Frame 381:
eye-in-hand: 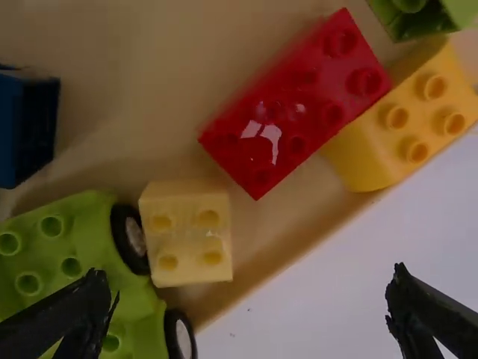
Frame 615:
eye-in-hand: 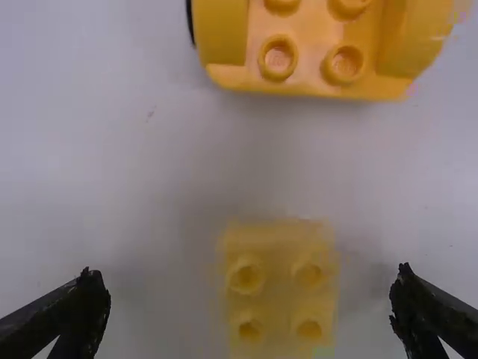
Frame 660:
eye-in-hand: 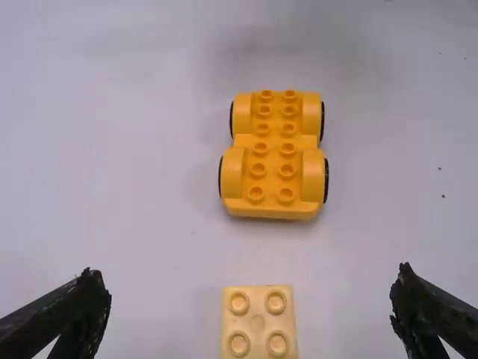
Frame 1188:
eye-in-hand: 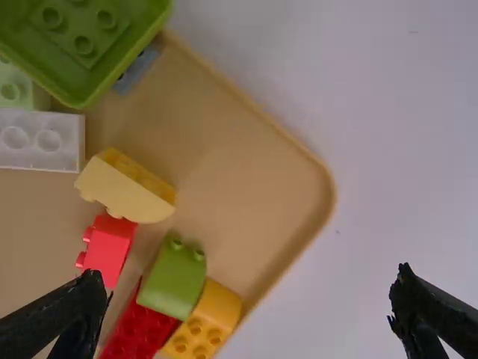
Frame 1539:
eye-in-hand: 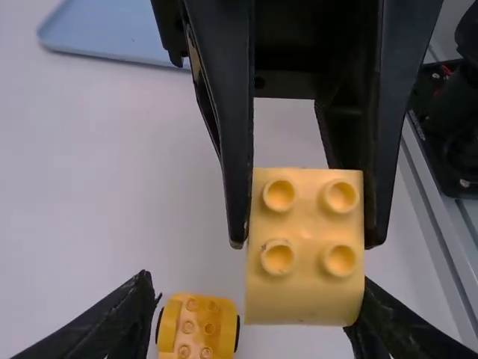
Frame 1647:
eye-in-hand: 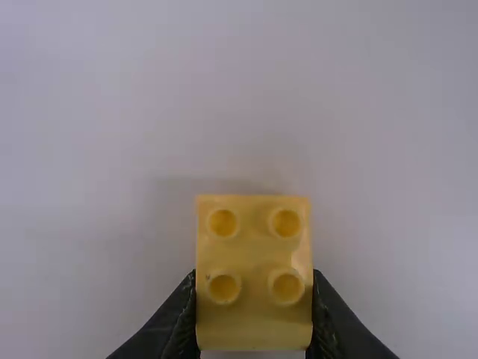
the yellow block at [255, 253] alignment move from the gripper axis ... right 0.2 cm, then up 2.1 cm
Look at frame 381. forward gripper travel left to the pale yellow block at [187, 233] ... 2.1 cm
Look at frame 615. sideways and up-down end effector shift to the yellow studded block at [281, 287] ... right 1.0 cm, then up 0.8 cm
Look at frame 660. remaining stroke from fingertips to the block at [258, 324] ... 1.3 cm
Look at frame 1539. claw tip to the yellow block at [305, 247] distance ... 2.9 cm
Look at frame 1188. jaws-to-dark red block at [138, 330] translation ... left 7.0 cm, then down 9.6 cm, then forward 5.6 cm
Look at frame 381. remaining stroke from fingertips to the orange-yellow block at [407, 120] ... 3.2 cm
